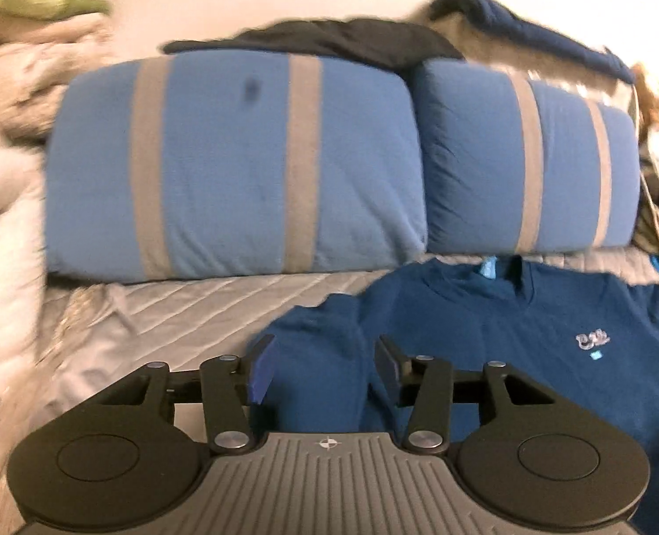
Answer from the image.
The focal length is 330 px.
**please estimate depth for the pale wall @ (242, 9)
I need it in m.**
About 0.562 m

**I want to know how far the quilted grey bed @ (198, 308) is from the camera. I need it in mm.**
About 407 mm

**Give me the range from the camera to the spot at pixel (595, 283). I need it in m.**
About 0.415 m

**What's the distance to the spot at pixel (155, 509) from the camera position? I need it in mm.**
About 37 mm

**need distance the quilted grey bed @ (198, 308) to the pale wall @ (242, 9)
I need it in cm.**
About 67.1 cm

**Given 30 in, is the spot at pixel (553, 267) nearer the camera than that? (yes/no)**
Yes

